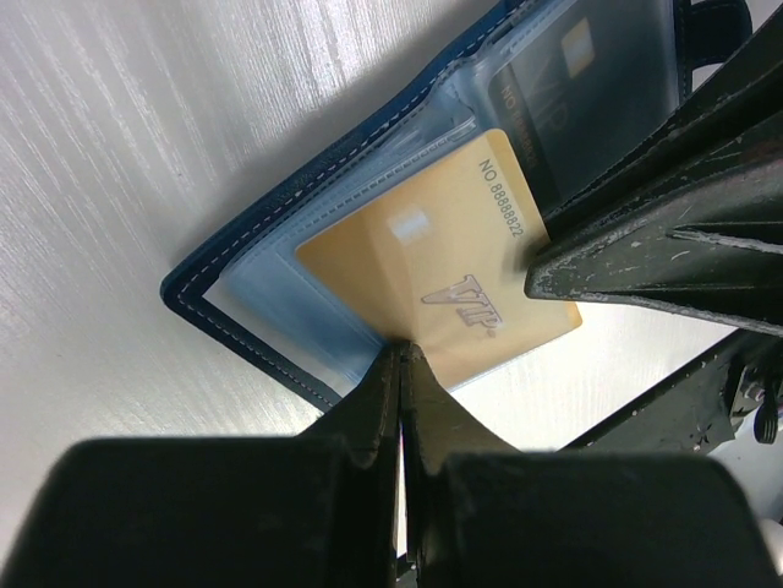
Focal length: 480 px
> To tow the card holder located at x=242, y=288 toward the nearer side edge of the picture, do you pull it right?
No
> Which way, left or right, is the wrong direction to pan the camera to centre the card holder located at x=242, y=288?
Right
